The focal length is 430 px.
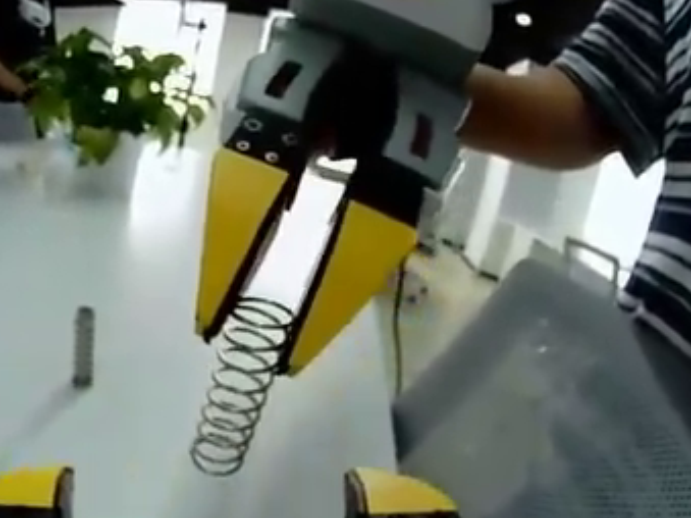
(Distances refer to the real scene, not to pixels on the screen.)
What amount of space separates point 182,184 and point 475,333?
89.1cm

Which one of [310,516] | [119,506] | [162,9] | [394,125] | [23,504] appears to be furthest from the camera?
[162,9]

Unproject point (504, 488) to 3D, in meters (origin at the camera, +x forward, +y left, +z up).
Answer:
(0.238, -0.112, -0.140)

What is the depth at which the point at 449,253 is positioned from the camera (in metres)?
4.945

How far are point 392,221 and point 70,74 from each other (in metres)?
0.785

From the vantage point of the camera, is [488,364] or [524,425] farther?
[488,364]

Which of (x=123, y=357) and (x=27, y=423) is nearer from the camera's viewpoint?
(x=27, y=423)

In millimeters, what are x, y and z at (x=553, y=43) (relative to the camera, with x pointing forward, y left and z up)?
(3923, -2446, 2255)

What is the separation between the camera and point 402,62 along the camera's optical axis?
0.161m

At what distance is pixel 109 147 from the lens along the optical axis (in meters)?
0.670

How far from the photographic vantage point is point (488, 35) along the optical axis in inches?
5.77

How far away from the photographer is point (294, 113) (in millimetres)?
126

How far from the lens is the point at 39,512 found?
0.063 m

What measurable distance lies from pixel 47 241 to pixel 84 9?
570.8cm

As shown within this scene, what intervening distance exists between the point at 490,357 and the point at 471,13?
253mm

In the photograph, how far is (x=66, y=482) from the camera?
7.8 centimetres

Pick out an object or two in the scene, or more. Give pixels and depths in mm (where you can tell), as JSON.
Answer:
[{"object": "upright grey metal pin", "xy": [84, 347], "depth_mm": 234}, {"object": "thin coiled steel spring", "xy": [243, 390]}]

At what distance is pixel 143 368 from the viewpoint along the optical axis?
0.939 ft
